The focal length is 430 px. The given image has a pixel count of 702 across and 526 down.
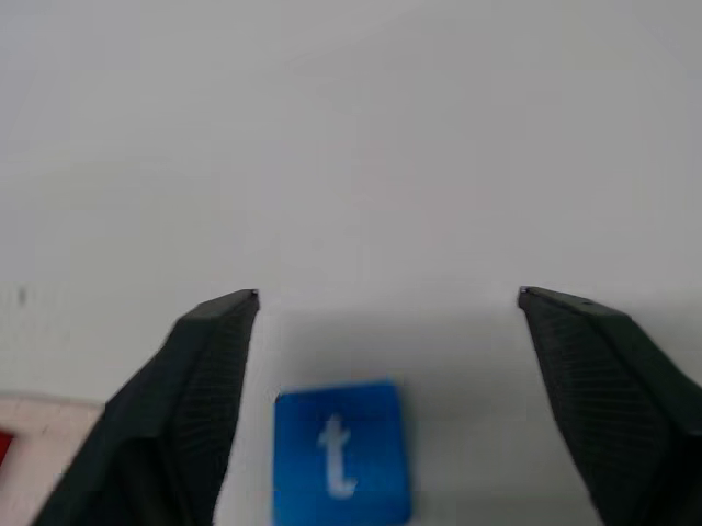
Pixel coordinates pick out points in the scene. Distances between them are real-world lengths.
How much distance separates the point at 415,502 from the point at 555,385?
0.044m

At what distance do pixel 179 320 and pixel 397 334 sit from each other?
62 mm

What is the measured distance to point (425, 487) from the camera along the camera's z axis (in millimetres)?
102

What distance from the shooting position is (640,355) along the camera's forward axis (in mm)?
67

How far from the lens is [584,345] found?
76mm

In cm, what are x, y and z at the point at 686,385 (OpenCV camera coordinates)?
(5.0, 1.8, 6.2)

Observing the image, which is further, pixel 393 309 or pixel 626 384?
pixel 393 309

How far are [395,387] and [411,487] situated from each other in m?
0.023

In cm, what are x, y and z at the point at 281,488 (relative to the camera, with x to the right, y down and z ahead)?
(-1.5, 5.2, 9.9)

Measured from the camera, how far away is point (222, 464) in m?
0.076

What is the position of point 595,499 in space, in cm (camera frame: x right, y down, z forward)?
(4.2, 4.0, 7.2)

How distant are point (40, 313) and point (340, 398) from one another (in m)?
0.116

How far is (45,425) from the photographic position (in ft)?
0.421

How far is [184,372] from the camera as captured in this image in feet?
0.211

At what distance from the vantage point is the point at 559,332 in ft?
0.275

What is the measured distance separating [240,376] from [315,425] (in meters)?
0.028

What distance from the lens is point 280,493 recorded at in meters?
0.099

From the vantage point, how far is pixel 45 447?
12.5cm

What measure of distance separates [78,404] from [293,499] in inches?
3.03
